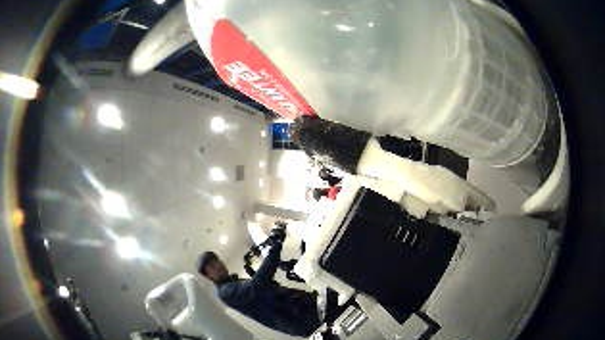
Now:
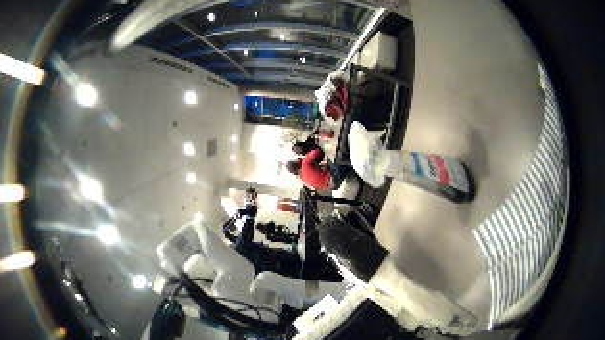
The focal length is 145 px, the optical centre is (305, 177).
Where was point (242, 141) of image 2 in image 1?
[270, 166]
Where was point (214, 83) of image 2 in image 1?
[240, 111]
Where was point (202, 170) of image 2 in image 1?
[230, 194]
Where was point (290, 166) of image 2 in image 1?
[317, 193]
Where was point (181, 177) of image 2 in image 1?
[208, 200]
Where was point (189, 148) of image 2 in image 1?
[216, 173]
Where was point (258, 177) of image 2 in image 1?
[286, 202]
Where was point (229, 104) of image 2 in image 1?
[256, 131]
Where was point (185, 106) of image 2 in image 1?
[212, 132]
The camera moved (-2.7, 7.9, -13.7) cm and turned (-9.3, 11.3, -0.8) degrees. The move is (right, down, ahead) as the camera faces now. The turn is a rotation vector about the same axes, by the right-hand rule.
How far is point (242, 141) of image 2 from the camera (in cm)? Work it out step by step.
Same point in image 1: (270, 166)
Lens distortion: small
With the camera's turn undone = (270, 166) rotated by (9.3, -11.3, 0.8) degrees = (237, 139)
Parallax in x = 237 - 242 = -5 px, too small to triangulate
Depth ≈ 610.6 cm
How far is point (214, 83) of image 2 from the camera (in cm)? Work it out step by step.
Same point in image 1: (240, 111)
Lens distortion: too large to triangulate
Depth ≈ 362.7 cm
